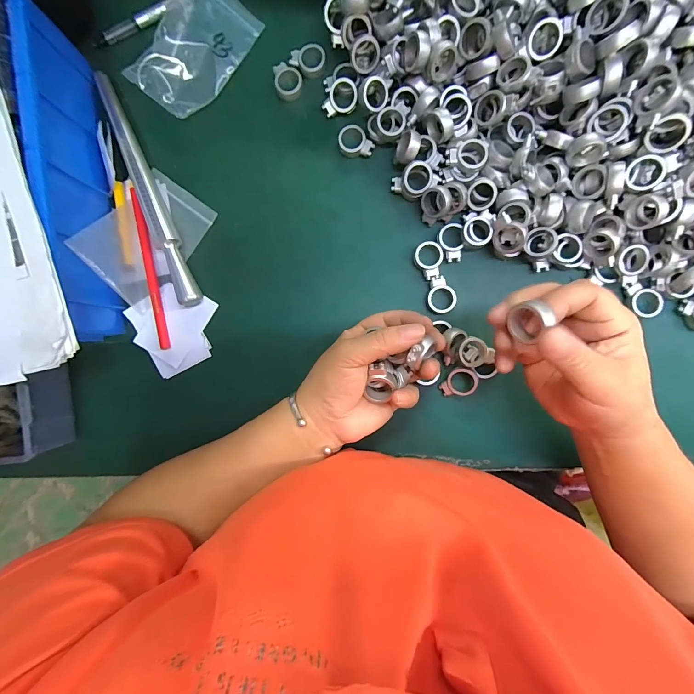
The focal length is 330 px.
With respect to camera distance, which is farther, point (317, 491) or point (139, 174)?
point (139, 174)

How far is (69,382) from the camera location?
0.329 meters

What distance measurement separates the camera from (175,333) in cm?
32.0

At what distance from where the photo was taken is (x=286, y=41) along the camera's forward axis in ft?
1.043

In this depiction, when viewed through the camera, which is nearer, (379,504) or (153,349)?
(379,504)

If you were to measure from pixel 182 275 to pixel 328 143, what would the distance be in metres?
0.187

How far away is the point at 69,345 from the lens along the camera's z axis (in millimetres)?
241

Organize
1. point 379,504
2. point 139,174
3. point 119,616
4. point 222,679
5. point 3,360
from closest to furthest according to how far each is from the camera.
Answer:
point 222,679, point 119,616, point 379,504, point 3,360, point 139,174

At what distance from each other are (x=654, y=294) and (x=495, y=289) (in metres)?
0.133

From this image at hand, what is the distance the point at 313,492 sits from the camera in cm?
19.7

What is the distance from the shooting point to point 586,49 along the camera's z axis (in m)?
0.257

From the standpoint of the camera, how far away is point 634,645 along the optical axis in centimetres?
14.7

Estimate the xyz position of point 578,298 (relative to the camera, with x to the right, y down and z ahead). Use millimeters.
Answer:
(138, -29, 196)

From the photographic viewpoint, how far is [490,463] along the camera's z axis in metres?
0.308

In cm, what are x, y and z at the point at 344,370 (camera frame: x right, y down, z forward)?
(-0.1, 1.6, 22.9)

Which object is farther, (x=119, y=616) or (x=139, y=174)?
(x=139, y=174)

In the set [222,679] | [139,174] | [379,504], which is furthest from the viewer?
[139,174]

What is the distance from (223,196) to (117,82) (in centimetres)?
15.0

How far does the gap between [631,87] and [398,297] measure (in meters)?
0.236

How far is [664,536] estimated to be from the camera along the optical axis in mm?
224

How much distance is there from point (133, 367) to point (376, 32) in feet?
1.267

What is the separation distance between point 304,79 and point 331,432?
0.325 m

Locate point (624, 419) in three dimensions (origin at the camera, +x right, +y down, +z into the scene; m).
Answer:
(0.172, 0.045, 0.204)
